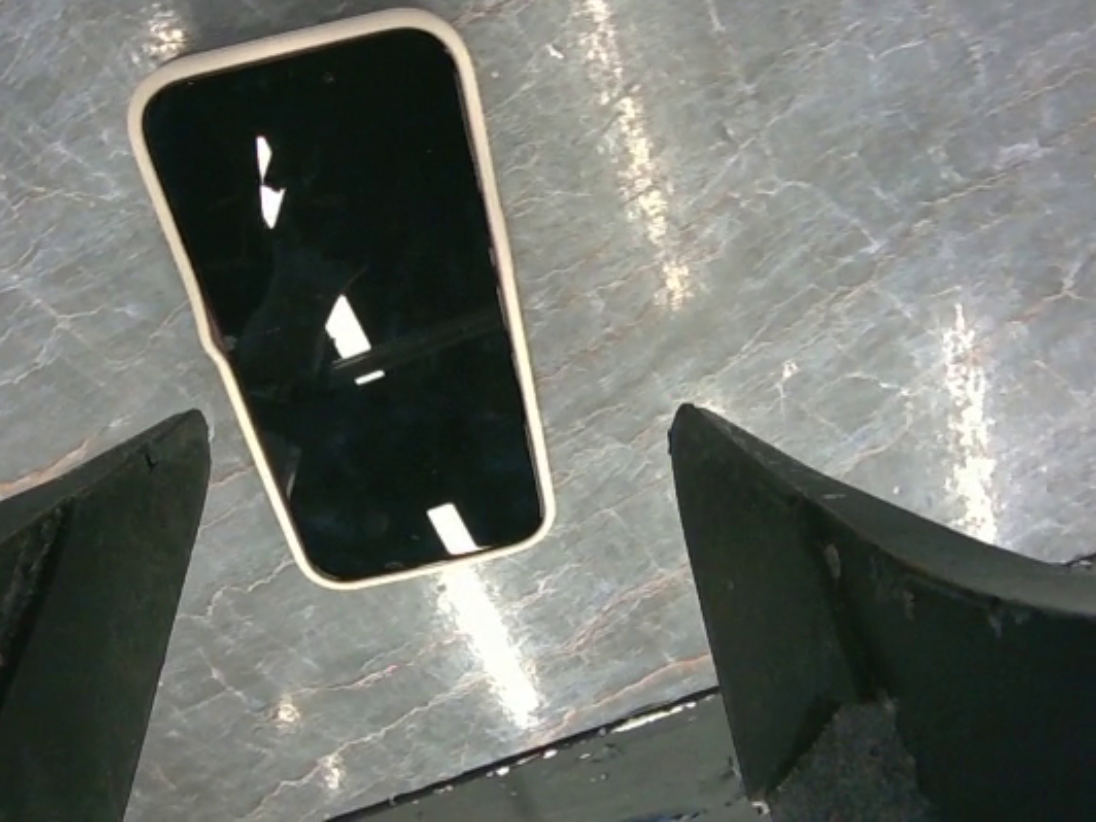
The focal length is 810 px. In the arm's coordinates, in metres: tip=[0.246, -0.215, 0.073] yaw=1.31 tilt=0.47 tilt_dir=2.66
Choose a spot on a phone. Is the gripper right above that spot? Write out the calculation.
Phone: pixel (343, 297)
Where the gripper would land: (417, 314)
Gap right in the image ≈ -0.018 m
Gap up in the image ≈ 0.006 m
Image right, in the arm's axes = (cos(yaw), sin(yaw)) = (cos(1.31), sin(1.31)) = (0.258, 0.966)
Image up, in the arm's axes = (-sin(yaw), cos(yaw)) = (-0.966, 0.258)
Move = gap right × image right + gap up × image up = -0.018 × (0.258, 0.966) + 0.006 × (-0.966, 0.258) = (-0.010, -0.016) m
Goal = tip + move = (0.246, -0.215) + (-0.010, -0.016) = (0.236, -0.231) m
Length of the move = √((-0.010)² + (-0.016)²) = 0.019 m
Lined up (within 0.02 m)? 0.019 < 0.02, so yes
